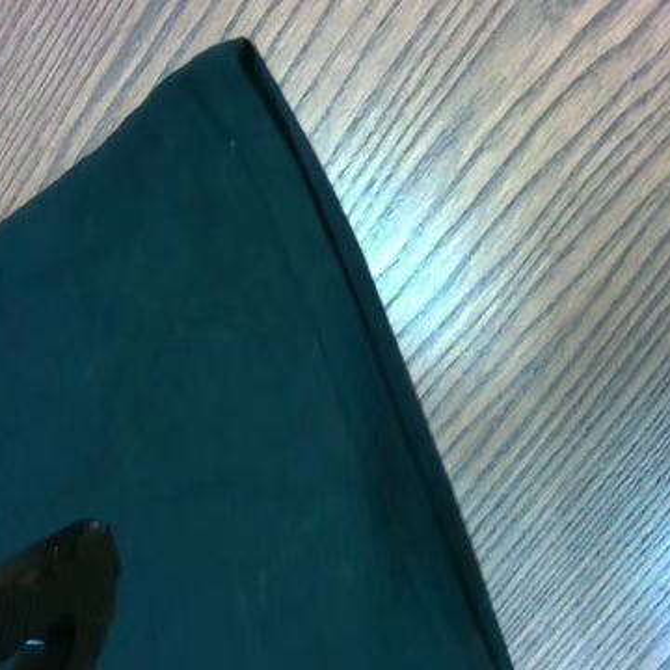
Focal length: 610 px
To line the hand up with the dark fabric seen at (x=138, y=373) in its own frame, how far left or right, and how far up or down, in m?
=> In gripper coordinates, pointing the fingers straight at the dark fabric seen at (x=138, y=373) calls for a shift of 0.098 meters to the left and 0.037 meters down.
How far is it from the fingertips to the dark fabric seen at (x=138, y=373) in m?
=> The dark fabric is located 0.164 meters from the end effector's fingertips.
